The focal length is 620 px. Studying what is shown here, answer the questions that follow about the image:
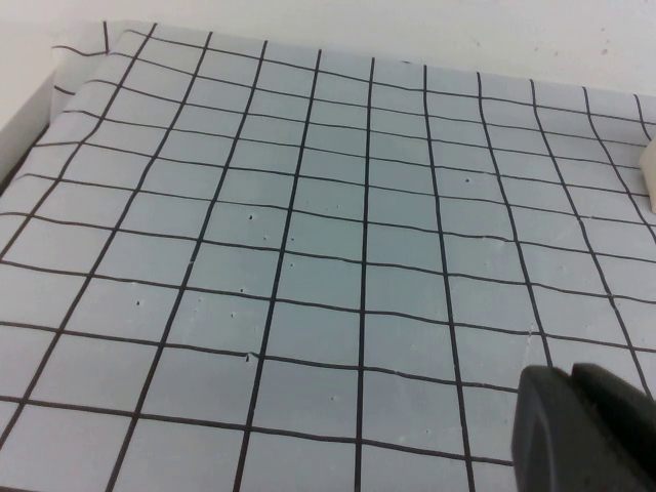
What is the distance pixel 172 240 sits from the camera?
0.43m

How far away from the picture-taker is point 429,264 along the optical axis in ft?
1.44

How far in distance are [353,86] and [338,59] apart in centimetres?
4.9

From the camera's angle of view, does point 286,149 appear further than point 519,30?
No

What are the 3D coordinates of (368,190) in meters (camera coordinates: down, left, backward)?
(-0.052, -0.036, -0.501)

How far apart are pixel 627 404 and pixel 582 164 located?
1.707 feet

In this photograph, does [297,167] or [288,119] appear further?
[288,119]

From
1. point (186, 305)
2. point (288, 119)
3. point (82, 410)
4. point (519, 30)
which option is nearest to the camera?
point (82, 410)

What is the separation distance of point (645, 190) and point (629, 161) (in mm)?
46

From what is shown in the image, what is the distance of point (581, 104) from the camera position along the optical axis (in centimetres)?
65.7

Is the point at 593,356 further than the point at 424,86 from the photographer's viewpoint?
No

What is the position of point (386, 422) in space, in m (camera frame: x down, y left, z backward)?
(0.093, -0.035, -0.341)

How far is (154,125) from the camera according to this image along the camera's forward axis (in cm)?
54.5

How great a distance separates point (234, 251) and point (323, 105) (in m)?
0.23

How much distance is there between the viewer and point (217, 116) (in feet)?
1.86

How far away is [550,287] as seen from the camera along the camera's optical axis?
43.3 cm

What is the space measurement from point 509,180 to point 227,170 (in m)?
0.24

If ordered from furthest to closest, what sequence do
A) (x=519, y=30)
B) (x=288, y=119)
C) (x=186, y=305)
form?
(x=519, y=30), (x=288, y=119), (x=186, y=305)

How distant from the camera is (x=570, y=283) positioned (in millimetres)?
438

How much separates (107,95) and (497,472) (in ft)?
1.51

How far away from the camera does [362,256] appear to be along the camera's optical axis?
0.44 m

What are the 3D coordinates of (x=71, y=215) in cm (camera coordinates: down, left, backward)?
(-2.7, 17.9, -44.3)

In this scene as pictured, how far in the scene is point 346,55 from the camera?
66.7cm
